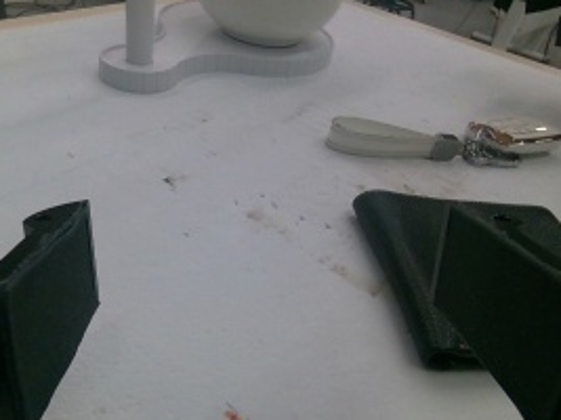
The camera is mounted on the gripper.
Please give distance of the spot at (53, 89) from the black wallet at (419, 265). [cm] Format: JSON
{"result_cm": 25.8}
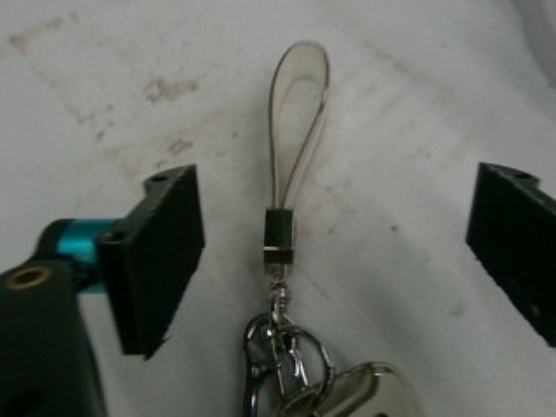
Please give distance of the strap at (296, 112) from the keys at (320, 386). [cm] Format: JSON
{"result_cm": 10.3}
